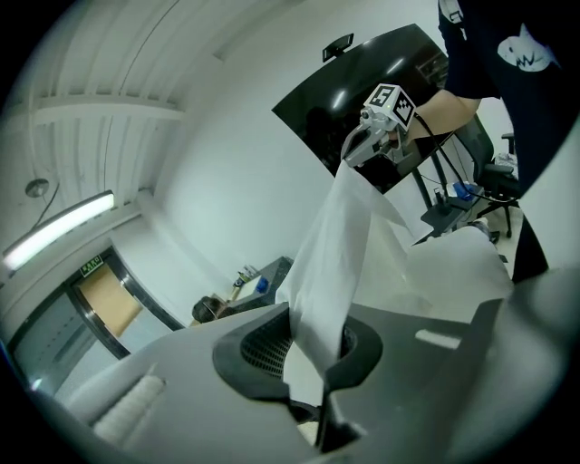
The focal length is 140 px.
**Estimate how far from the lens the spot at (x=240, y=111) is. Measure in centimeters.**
around 91.5 cm

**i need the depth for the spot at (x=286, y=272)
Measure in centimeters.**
around 135.3 cm

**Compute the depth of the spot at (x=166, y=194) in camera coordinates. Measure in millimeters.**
around 1436 mm

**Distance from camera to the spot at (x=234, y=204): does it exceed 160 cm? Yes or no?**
no

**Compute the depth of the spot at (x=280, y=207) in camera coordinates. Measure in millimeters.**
around 1235 mm

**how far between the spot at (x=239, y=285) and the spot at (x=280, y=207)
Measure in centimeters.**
around 123.0 cm

